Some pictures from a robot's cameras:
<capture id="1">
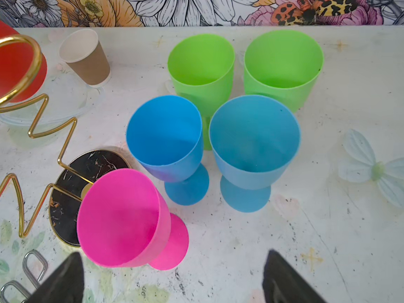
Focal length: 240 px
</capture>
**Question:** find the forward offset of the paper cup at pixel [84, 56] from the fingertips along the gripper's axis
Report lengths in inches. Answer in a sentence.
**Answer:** In the pointing direction, the distance still to close between the jaws and the paper cup at pixel [84, 56] is 16.1 inches.

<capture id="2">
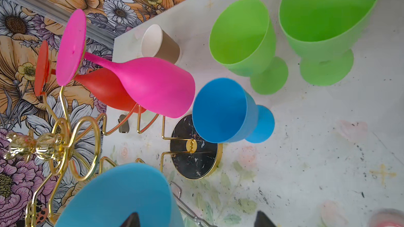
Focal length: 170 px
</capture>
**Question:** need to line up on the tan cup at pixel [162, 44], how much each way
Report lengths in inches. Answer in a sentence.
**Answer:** The sideways and vertical offset from the gripper's axis to the tan cup at pixel [162, 44] is 3.3 inches left and 2.3 inches up.

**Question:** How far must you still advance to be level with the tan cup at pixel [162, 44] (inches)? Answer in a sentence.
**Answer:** The along-axis distance from the fingertips to the tan cup at pixel [162, 44] works out to 16.4 inches.

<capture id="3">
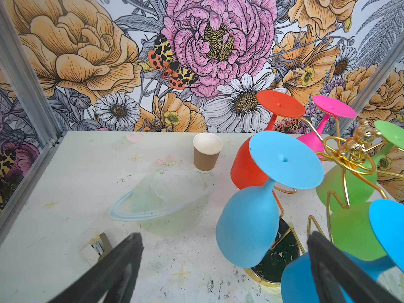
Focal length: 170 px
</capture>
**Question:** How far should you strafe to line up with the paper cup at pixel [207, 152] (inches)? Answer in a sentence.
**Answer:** The side offset from the fingertips to the paper cup at pixel [207, 152] works out to 1.8 inches left.

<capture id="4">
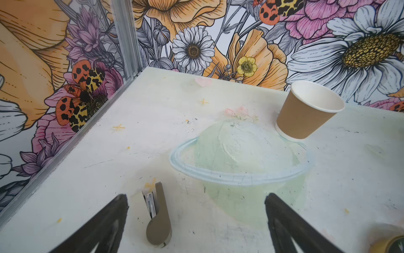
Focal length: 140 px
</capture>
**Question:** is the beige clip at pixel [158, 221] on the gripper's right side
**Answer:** No.

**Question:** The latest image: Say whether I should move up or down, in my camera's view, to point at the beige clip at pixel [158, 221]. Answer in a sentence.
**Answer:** For the fingers to point right at the beige clip at pixel [158, 221], the wrist-cam view says move down.

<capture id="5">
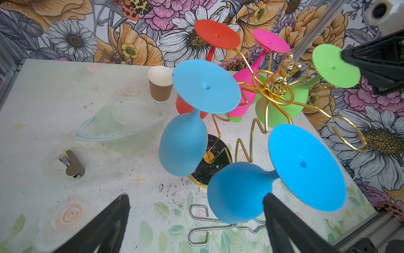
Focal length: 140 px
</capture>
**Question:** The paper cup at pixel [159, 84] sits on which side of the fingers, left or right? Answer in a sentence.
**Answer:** Measured against the claw, the paper cup at pixel [159, 84] lies left.

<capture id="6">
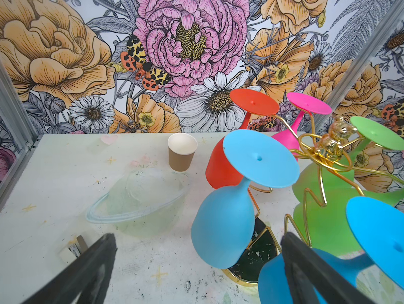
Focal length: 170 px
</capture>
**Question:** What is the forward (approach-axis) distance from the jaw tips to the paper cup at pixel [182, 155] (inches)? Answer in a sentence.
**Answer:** The approach depth from the fingertips to the paper cup at pixel [182, 155] is about 13.4 inches.

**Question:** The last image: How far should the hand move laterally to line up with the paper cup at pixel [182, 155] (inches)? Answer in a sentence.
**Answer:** Centering the tool tip on the paper cup at pixel [182, 155] calls for a sideways translation of 1.6 inches left.

